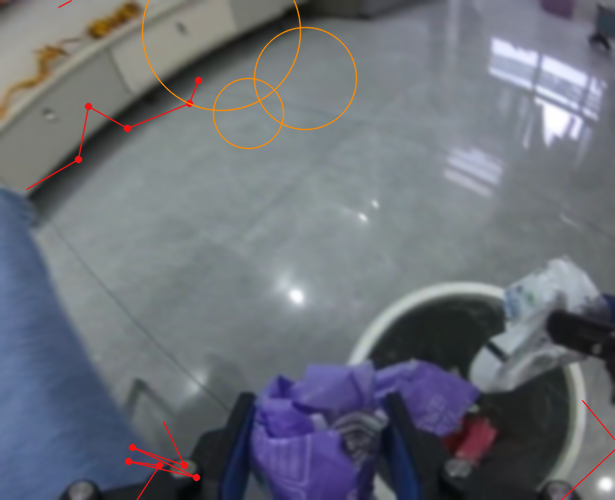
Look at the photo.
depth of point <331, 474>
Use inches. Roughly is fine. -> The depth is 3 inches.
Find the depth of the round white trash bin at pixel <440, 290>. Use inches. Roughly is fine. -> Estimated at 14 inches.
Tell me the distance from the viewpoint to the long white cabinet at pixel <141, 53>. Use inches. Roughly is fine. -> Roughly 46 inches from the viewpoint.
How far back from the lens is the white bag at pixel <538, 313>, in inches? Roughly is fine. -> Somewhere near 6 inches.
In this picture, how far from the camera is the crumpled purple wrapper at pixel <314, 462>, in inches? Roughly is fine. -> 3 inches or so.
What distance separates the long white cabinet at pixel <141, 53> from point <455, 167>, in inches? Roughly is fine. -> Just about 49 inches.
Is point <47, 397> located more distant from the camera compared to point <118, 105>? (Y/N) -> N
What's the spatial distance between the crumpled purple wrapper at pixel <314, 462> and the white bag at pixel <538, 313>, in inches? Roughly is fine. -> roughly 6 inches
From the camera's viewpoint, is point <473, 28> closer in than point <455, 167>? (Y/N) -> N
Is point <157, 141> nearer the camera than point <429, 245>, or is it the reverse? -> Point <429, 245> is nearer the lens.
